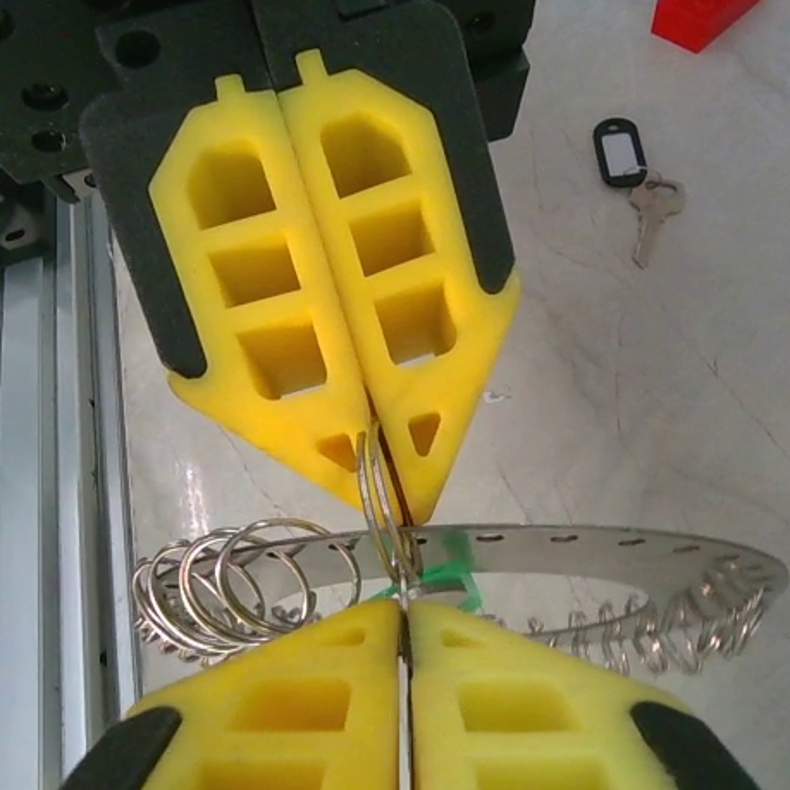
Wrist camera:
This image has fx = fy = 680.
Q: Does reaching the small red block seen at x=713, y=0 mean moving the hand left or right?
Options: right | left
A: right
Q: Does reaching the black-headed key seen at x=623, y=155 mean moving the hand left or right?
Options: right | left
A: right
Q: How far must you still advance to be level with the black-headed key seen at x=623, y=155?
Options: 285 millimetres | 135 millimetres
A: 285 millimetres
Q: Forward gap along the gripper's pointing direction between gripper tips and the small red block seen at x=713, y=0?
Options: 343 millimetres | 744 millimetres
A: 343 millimetres
